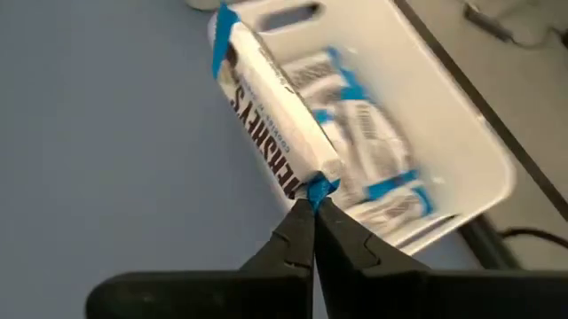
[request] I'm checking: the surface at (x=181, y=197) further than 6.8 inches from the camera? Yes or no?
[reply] yes
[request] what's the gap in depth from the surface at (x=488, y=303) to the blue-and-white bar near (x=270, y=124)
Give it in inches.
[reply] ~3.5 inches
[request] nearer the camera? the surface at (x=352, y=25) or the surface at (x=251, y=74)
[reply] the surface at (x=251, y=74)
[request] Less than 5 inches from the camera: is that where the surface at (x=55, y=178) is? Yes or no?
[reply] no
